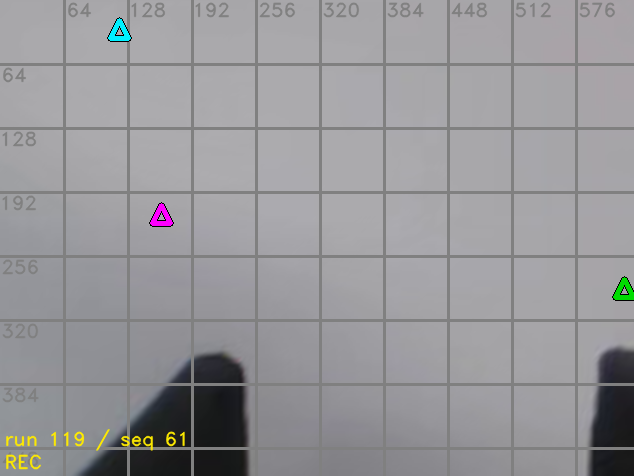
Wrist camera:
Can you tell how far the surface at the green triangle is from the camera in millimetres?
approx. 306mm

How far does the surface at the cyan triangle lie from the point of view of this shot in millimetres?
approx. 295mm

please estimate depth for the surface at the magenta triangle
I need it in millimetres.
approx. 296mm

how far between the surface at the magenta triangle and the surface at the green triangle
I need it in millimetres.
approx. 130mm

